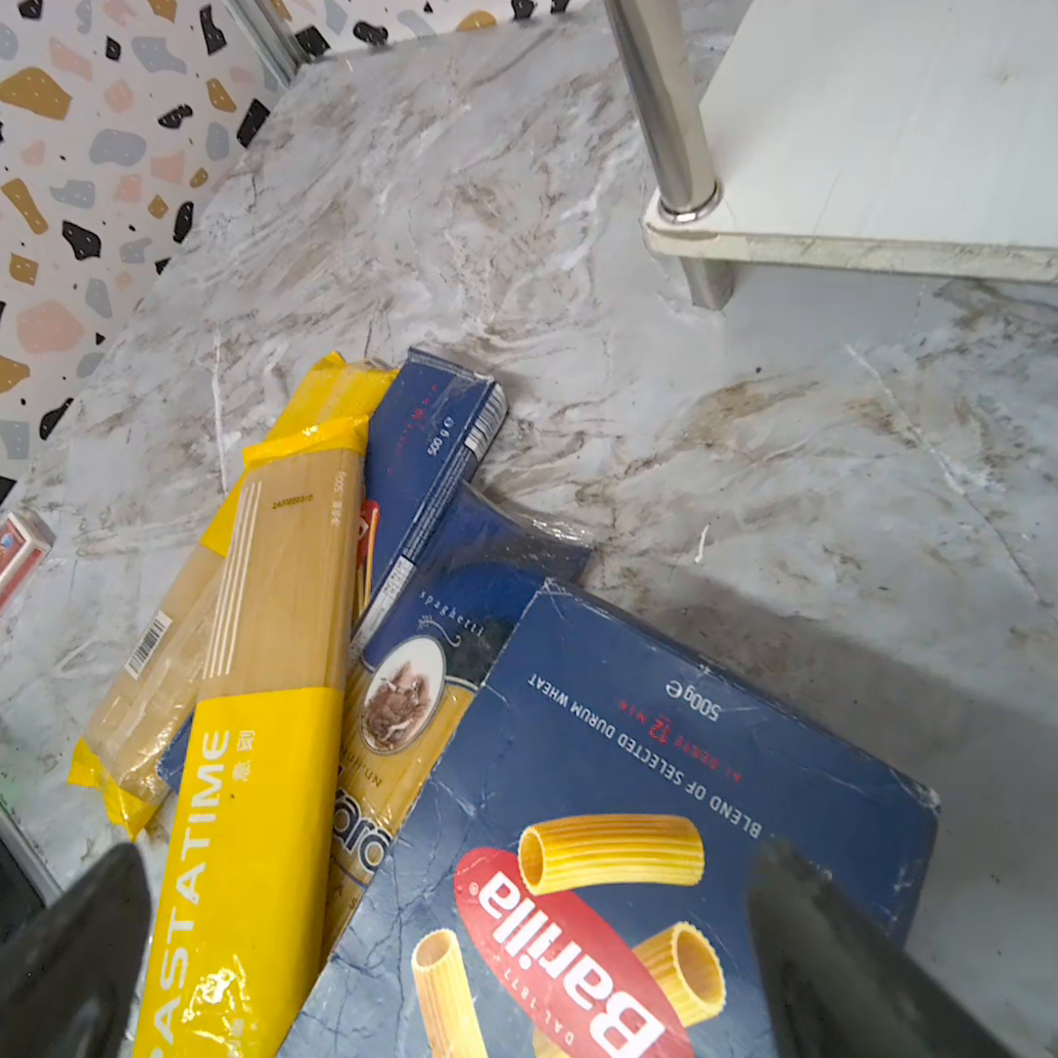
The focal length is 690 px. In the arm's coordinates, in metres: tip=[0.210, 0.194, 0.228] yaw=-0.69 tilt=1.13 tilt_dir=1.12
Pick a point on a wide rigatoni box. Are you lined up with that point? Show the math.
Wide rigatoni box: at (542, 964)
Where the gripper would land if lowered vertically: (676, 947)
Offset right in the picture ≈ -0.042 m
Offset up in the picture ≈ -0.004 m
Picture right, in the arm's axes = (cos(yaw), sin(yaw)) = (cos(-0.69), sin(-0.69)) = (0.771, -0.637)
Picture up, in the arm's axes = (-sin(yaw), cos(yaw)) = (0.637, 0.771)
Move = offset right × picture right + offset up × picture up = -0.042 × (0.771, -0.637) + (-0.004) × (0.637, 0.771) = (-0.035, 0.024) m
New position = tip + move = (0.210, 0.194) + (-0.035, 0.024) = (0.175, 0.218) m
Distance to move = √((-0.035)² + 0.024²) = 0.042 m
Lined up (within 0.02 m)? 0.042 ≥ 0.02, so no
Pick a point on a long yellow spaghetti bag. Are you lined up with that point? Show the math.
Long yellow spaghetti bag: at (235, 938)
Where the gripper would land if lowered vertically: (676, 947)
Offset right in the picture ≈ -0.181 m
Offset up in the picture ≈ 0.005 m
Picture right, in the arm's axes = (cos(yaw), sin(yaw)) = (cos(-0.69), sin(-0.69)) = (0.771, -0.637)
Picture up, in the arm's axes = (-sin(yaw), cos(yaw)) = (0.637, 0.771)
Move = offset right × picture right + offset up × picture up = -0.181 × (0.771, -0.637) + 0.005 × (0.637, 0.771) = (-0.136, 0.119) m
New position = tip + move = (0.210, 0.194) + (-0.136, 0.119) = (0.074, 0.313) m
Distance to move = √((-0.136)² + 0.119²) = 0.181 m
Lined up (within 0.02 m)? 0.181 ≥ 0.02, so no
